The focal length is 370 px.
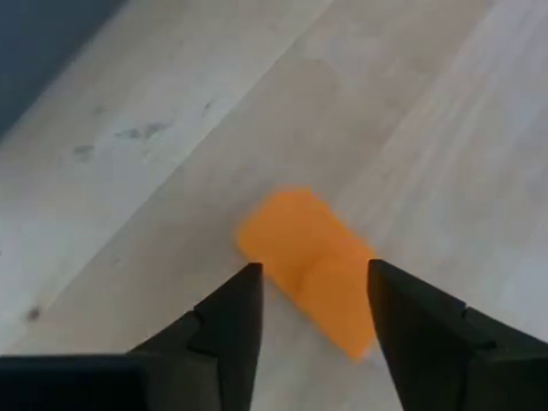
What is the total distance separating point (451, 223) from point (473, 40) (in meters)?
0.074

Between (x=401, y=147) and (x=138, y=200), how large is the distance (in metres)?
0.093

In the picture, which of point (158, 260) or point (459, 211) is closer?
point (158, 260)

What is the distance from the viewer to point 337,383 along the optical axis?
0.124 metres

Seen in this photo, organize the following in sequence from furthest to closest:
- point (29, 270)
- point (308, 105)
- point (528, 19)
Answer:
point (528, 19)
point (308, 105)
point (29, 270)

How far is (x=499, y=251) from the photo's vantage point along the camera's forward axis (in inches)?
5.55

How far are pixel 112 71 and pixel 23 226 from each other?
2.10 inches

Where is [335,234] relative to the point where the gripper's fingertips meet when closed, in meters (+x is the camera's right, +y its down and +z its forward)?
(0.009, -0.010, 0.015)

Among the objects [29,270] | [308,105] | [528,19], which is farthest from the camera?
[528,19]

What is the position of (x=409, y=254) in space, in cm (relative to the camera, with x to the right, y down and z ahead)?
(4.9, 1.8, 13.3)

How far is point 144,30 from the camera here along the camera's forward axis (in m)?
0.118

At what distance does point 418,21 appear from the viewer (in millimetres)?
140

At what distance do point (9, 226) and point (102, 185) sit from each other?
28mm

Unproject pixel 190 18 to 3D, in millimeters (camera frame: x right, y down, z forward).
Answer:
(-27, -61, 121)

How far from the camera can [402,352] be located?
3.25 inches

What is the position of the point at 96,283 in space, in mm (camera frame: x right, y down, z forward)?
(-53, 23, 110)

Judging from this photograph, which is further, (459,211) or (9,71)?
(459,211)

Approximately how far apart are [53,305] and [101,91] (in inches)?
2.57

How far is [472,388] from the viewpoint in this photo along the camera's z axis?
0.188 ft

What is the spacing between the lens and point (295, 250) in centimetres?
12.0

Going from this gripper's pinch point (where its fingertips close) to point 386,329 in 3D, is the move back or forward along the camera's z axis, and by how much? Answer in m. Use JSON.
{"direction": "back", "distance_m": 0.018}

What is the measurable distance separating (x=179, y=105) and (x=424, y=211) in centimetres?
9.3

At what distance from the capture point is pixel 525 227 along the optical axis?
0.144 meters

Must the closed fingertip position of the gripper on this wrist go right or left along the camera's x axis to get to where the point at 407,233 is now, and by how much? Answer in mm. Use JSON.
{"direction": "right", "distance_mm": 37}

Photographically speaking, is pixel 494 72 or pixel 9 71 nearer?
pixel 9 71

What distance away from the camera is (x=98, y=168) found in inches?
4.42

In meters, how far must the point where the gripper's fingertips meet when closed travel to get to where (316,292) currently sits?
0.013
